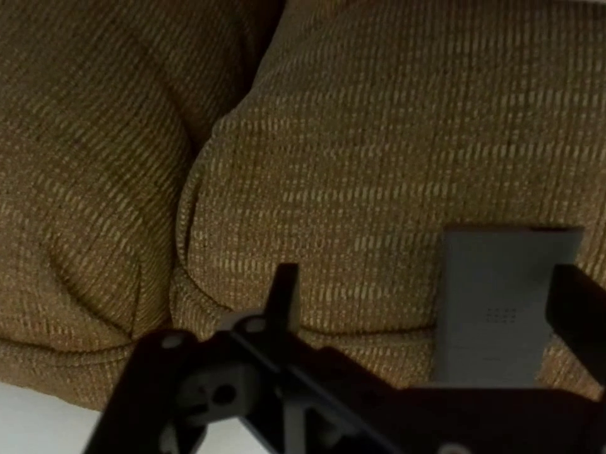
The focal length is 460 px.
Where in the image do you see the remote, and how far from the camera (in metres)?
[488, 302], 0.176 metres

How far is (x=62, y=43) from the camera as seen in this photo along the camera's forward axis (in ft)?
0.796

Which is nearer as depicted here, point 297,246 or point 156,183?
point 297,246

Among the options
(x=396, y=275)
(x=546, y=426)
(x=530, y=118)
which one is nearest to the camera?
(x=546, y=426)

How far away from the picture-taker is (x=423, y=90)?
192mm

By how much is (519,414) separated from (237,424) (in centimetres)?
35.9

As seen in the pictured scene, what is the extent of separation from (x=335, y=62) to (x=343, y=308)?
0.113 meters

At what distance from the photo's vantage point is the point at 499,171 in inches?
7.24

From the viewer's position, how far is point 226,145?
8.57 inches

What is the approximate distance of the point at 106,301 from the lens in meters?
0.239

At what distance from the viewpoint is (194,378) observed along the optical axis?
0.348 ft

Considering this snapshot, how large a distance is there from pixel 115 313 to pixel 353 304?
0.125m

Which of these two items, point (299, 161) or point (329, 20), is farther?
point (329, 20)

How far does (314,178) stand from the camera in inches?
8.11

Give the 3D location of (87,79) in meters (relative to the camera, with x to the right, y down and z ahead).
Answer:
(-0.108, -0.075, 0.241)

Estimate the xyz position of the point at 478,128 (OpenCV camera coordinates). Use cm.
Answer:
(7.2, -4.0, 18.5)

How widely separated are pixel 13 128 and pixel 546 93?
0.779 ft

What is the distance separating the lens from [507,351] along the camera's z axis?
0.188 meters
